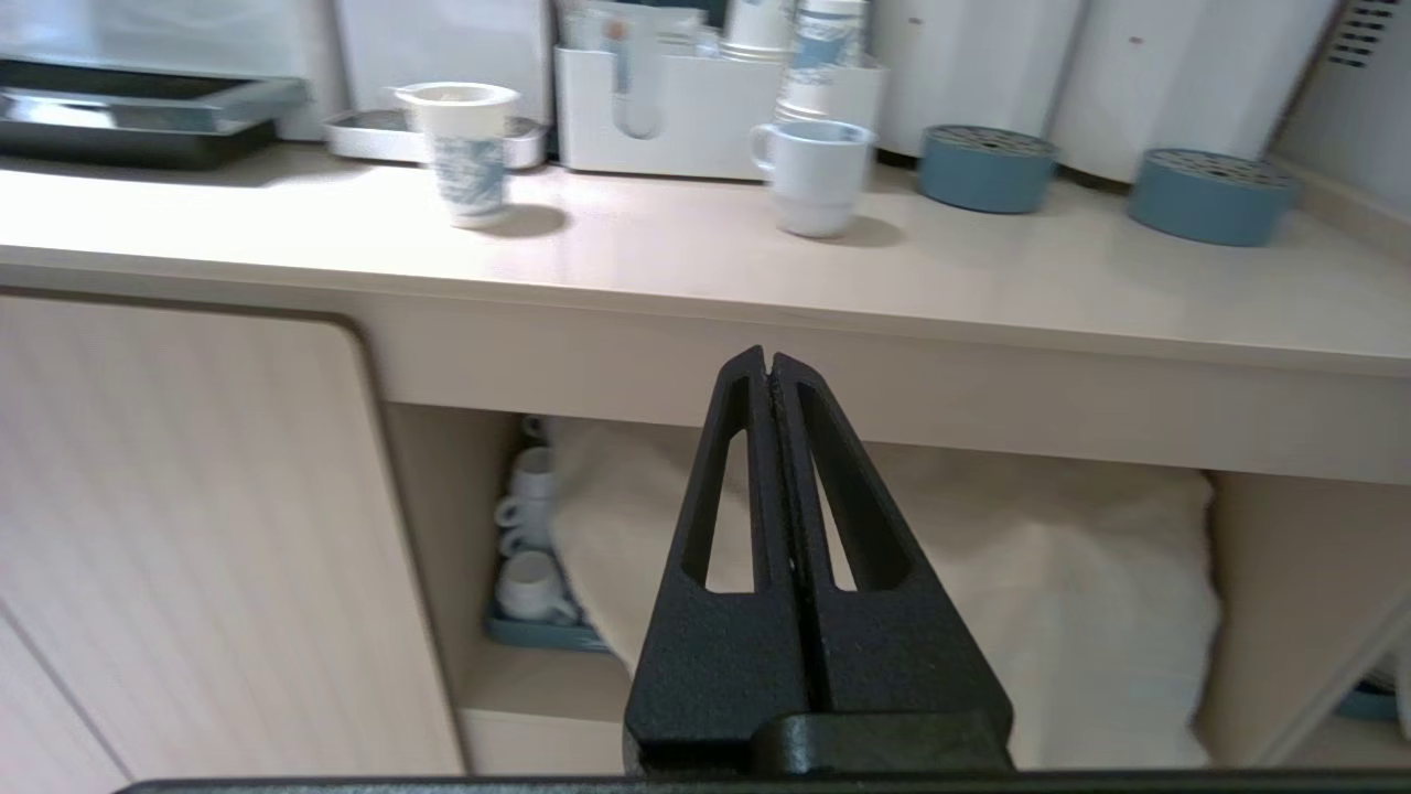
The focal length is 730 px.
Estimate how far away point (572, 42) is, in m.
0.61
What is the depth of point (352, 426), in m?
0.52
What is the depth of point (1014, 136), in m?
0.69
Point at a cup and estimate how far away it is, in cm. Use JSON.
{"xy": [810, 156], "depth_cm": 52.0}
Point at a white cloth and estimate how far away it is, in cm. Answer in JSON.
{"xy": [1065, 547], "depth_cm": 71.1}
